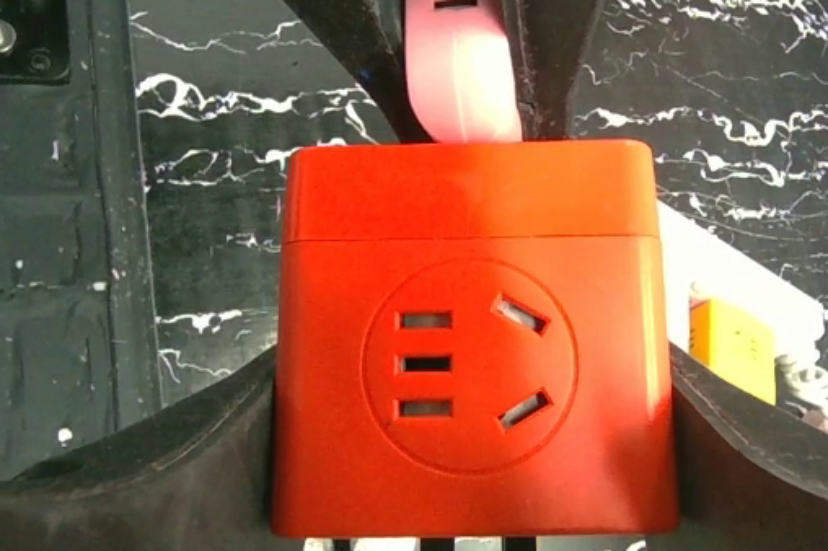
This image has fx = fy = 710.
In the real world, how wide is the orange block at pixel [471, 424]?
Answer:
~5.7 centimetres
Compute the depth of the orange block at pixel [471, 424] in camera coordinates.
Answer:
~10.2 centimetres
